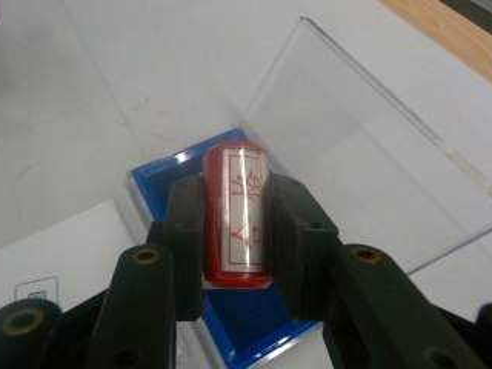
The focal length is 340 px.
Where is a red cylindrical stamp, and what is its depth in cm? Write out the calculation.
Location: (236, 166)
Edges: (235, 142), (237, 286)
Apparent size = √((237 - 235)² + (286 - 142)²) = 144 px
Physical size ≈ 4.1 cm
Distance from the camera = focal length · physical size / apparent size = 340 · 4.1 / 144 = 9.7 cm
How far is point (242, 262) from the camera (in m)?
0.09
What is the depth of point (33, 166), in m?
0.24
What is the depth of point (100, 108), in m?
0.27
